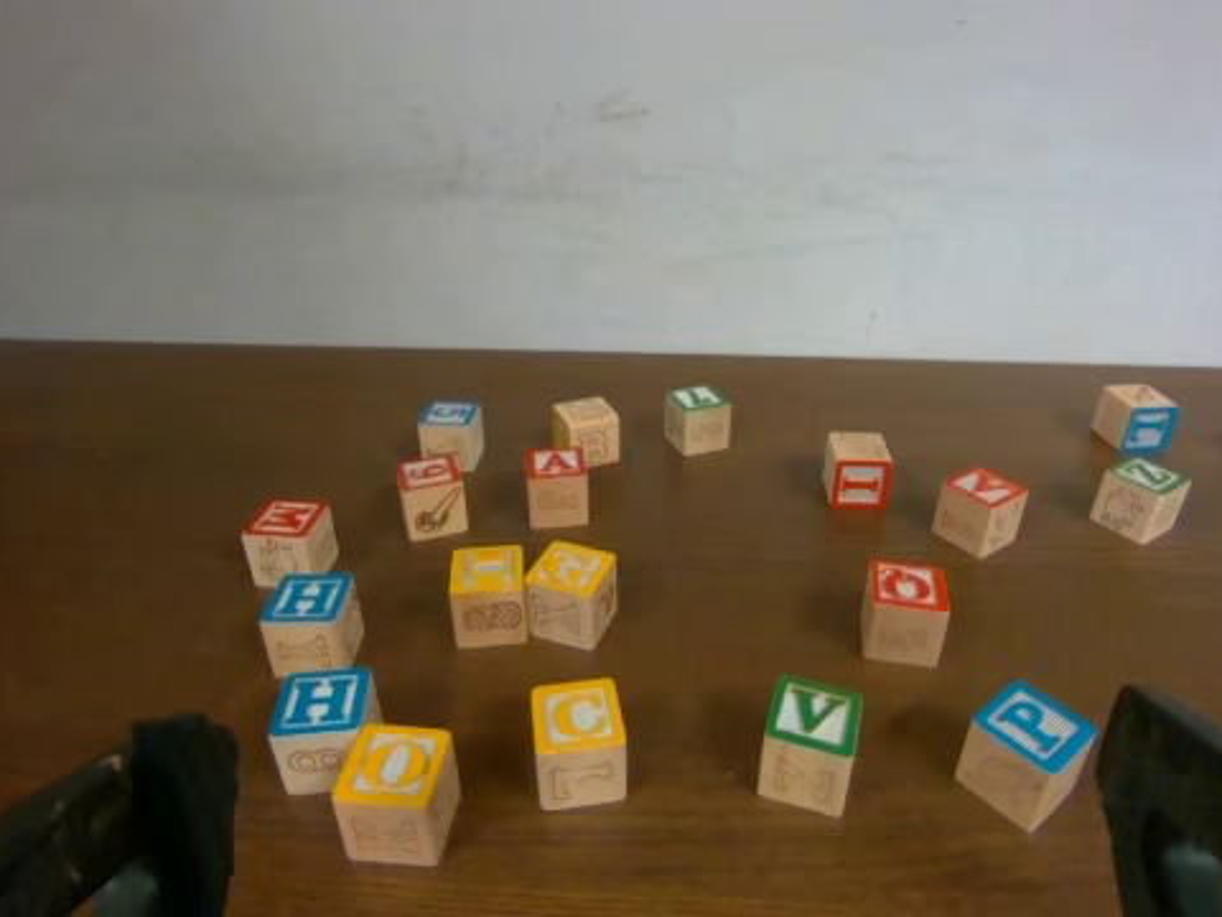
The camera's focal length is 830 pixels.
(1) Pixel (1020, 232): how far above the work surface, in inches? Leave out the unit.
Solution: 3.8
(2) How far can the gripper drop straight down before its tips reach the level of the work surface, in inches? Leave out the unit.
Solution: 6.7
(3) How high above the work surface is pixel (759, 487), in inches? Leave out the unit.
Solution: 0.0
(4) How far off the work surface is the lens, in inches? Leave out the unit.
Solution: 9.8
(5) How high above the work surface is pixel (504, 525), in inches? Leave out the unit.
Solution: 0.0
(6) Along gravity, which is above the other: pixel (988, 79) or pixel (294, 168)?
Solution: pixel (988, 79)
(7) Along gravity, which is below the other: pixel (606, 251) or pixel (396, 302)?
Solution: pixel (396, 302)
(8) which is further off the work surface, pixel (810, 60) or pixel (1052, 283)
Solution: pixel (810, 60)
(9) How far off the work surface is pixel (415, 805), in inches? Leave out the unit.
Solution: 1.2
